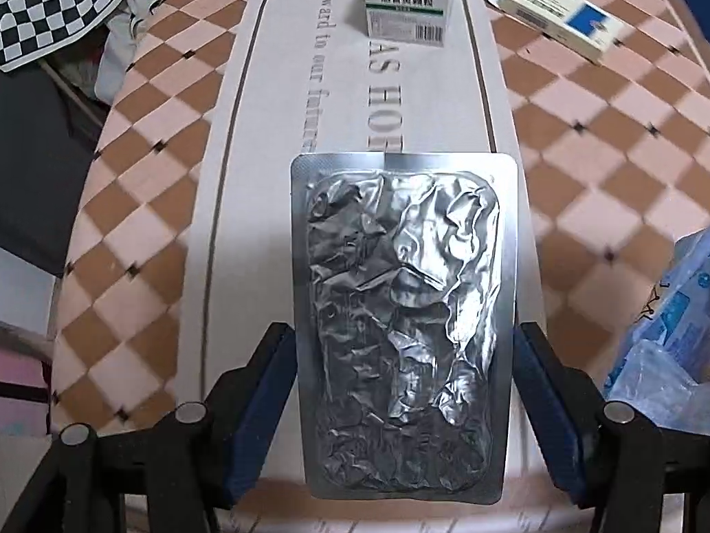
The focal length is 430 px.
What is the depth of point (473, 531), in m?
0.24
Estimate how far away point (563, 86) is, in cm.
37.5
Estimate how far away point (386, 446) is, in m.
0.11
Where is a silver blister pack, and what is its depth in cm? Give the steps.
Position in the image: (405, 245)
Edge pixels: (294, 327), (512, 328)
Span in pixels = √((512 - 294)² + (328 - 327)²) = 218 px
True span ≈ 6.2 cm
Depth = focal length · true span / span in pixels = 430 · 6.2 / 218 = 12.2 cm
